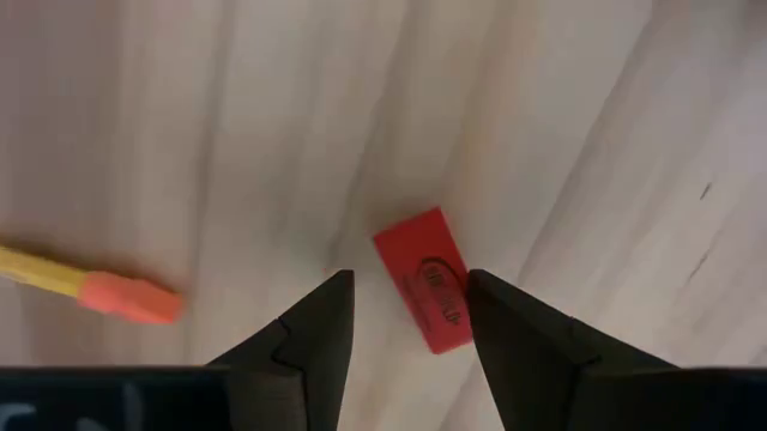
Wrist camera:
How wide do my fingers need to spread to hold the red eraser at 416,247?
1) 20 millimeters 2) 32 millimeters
1)
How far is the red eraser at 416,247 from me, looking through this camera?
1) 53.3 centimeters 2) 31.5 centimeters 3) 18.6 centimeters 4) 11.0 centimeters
4)
